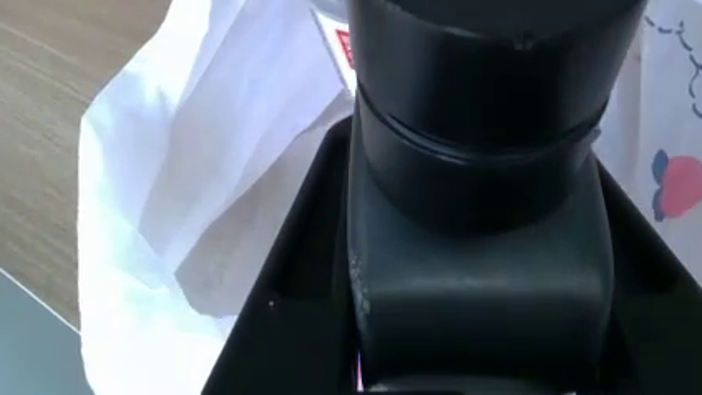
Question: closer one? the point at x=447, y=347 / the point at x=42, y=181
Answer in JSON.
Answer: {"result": "point at x=447, y=347"}

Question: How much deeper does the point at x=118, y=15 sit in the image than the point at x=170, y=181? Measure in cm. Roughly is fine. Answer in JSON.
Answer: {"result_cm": 15}

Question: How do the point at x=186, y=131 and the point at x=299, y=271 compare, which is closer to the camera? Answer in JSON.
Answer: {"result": "point at x=299, y=271"}

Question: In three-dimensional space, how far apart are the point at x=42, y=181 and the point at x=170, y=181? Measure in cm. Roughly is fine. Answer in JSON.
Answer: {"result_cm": 13}

